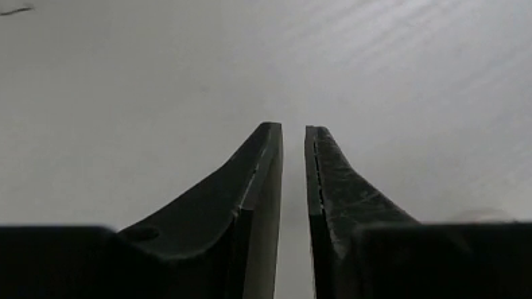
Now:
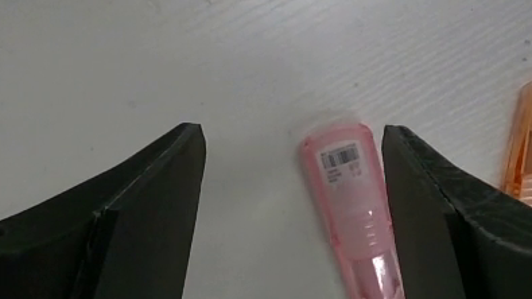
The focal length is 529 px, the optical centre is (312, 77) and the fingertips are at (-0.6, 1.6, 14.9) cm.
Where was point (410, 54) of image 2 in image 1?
out of view
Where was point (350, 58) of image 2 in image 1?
[495, 153]
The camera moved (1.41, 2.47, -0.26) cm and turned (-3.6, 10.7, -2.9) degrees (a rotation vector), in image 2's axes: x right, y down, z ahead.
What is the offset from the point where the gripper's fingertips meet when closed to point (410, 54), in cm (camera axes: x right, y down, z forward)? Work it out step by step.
Same point in image 1: out of view, so can't triangulate
Depth by eye ≈ 20.3 cm
Right of the camera = (x − centre x) × depth ÷ focal length = (410 − 312) × 20.3 ÷ 529 = 3.8 cm
Down from the camera = (y − centre y) × depth ÷ focal length = (54 − 77) × 20.3 ÷ 529 = -0.9 cm
Offset = (right, down, depth) − fingertips = (3.8, -0.9, 20.3) − (-0.6, 1.6, 14.9) = (4.4, -2.5, 5.4) cm
If I closed now, would that point be between the fingertips? no
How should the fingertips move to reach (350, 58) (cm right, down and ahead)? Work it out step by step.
Same point in image 1: (495, 153)
Lens distortion: small
With the camera's turn undone = (495, 153) rotated by (3.6, -10.7, 2.9) degrees = (386, 123)
Parallax in y = 123 − 58 = 65 px
Pixels from centre = 123 − 77 = 46 px
Depth = (focal length × move down − pixels from centre × move ahead) ÷ parallax = (529 × 2.47 − 46 × (-0.26)) ÷ 65 = (1306.63 − (-11.96)) ÷ 65 = 1318.59 ÷ 65 = 20.3 cm
Right of the camera = (x − centre x) × depth ÷ focal length = (350 − 312) × 20.3 ÷ 529 = 1.5 cm
Down from the camera = (y − centre y) × depth ÷ focal length = (58 − 77) × 20.3 ÷ 529 = -0.7 cm
Offset = (right, down, depth) − fingertips = (1.5, -0.7, 20.3) − (-0.6, 1.6, 14.9) = (2.1, -2.3, 5.4) cm
If I closed now, would that point be between the fingertips? no
